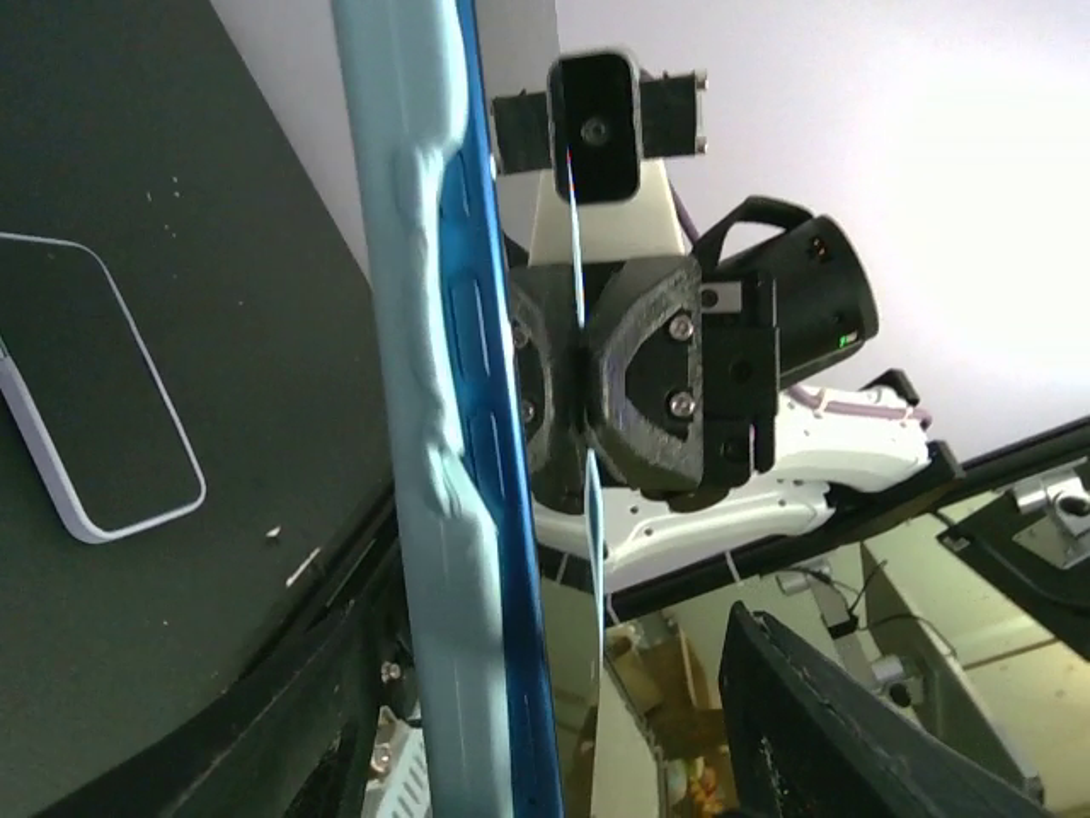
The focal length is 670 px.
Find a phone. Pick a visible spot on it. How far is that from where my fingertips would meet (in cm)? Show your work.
Where the fingertips would meet: at (551, 645), depth ≈ 9.6 cm
Phone: at (99, 426), depth ≈ 31.3 cm
Forward = object depth − fingertip depth = 31.3 − 9.6 = 21.7 cm
Right of the fingertips ≈ -21.2 cm
Down from the fingertips ≈ -2.7 cm
Straight-line distance = √(forward² + right² + down²) = √(21.7² + (-21.2)² + (-2.7)²) = 30.5 cm
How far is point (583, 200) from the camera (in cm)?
19.8
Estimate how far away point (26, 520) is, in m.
0.274
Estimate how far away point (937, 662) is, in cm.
76.4
